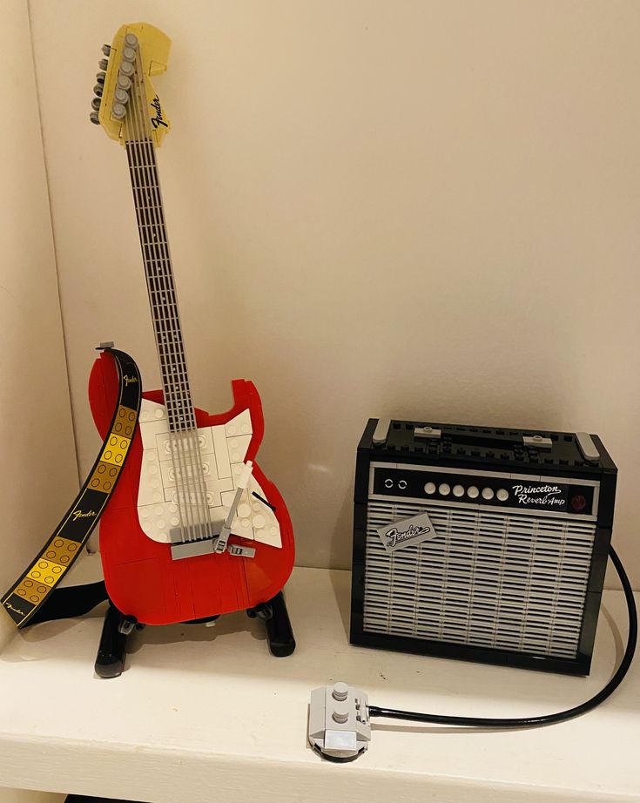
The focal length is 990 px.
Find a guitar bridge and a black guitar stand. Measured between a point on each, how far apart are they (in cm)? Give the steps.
Guitar bridge: pixel (204, 544), depth ≈ 57.0 cm
Black guitar stand: pixel (130, 624), depth ≈ 57.3 cm
Difference in the image plane ≈ 6.4 cm
Depth difference = 57.3 - 57.0 = 0.3 cm
Total distance = √(difference in the image plane² + depth difference²) = √(6.4² + 0.3²) = 6.4 cm
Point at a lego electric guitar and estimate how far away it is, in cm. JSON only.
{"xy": [180, 449], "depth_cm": 56.9}
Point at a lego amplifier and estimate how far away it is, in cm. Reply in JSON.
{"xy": [481, 542], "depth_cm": 56.1}
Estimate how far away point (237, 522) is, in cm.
57.4
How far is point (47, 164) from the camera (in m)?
0.623
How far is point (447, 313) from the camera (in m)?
0.621
